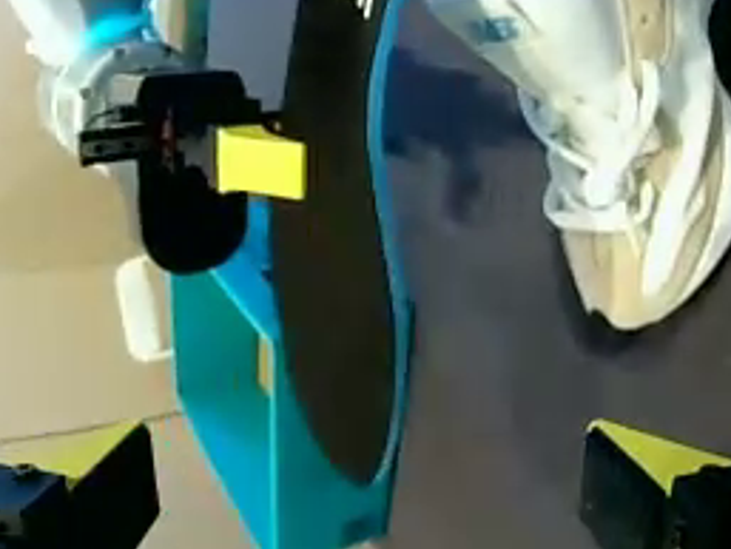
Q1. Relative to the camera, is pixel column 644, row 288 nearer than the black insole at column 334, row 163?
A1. no

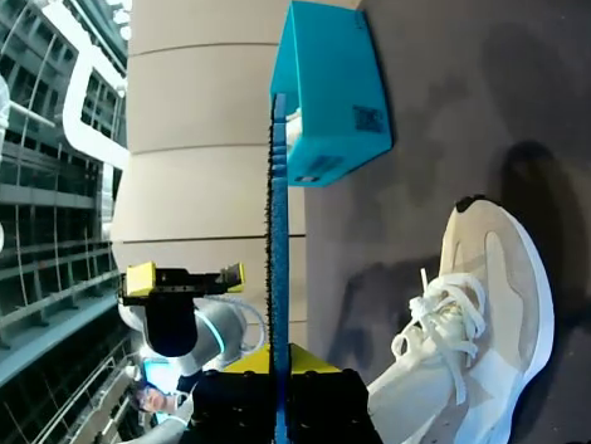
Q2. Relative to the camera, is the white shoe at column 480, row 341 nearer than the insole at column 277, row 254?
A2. no

